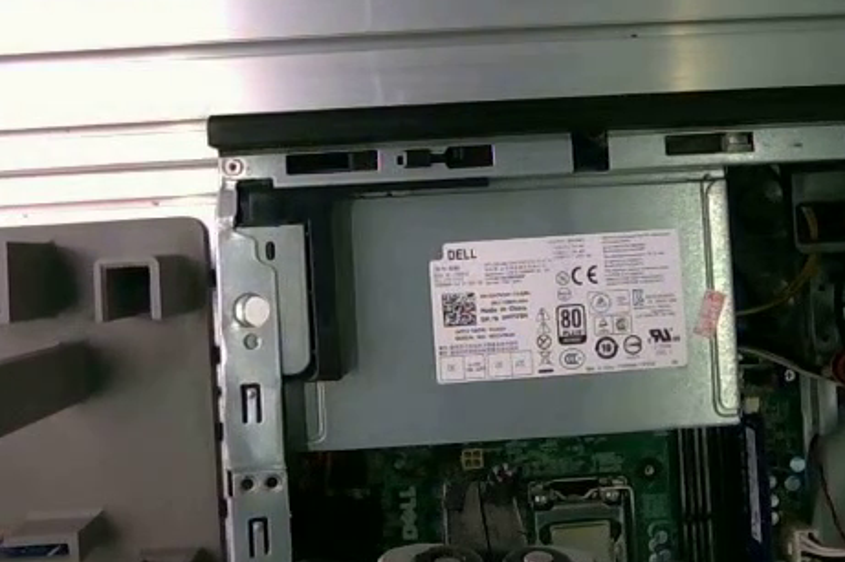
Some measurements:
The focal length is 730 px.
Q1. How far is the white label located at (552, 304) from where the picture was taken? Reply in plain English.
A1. Roughly 221 mm.

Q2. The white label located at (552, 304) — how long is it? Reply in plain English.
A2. 76 mm, roughly.

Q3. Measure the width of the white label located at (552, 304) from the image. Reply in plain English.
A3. About 42 mm across.

